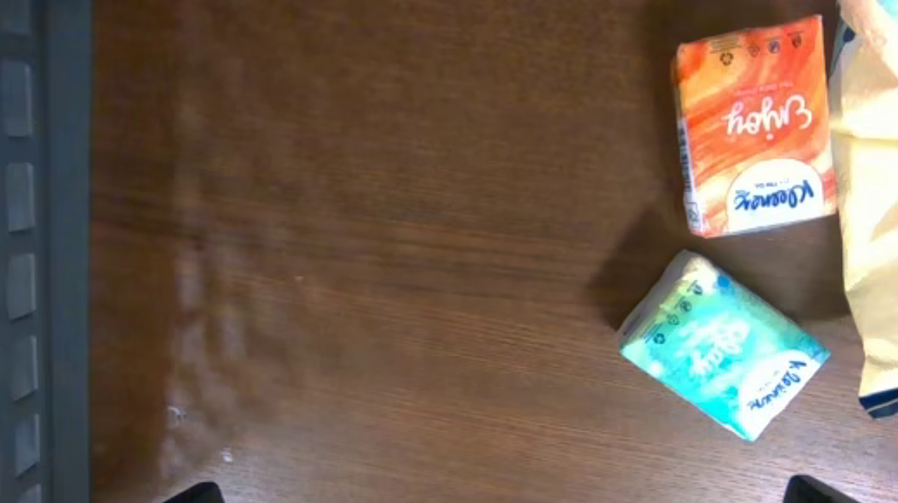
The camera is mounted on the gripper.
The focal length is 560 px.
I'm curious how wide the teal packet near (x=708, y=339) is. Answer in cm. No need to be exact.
5 cm

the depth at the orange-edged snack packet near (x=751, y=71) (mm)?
209 mm

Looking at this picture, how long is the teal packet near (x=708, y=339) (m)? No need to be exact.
0.08 m

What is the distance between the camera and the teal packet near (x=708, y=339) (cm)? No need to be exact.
24 cm

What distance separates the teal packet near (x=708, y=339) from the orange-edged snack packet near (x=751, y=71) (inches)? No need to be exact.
4 in

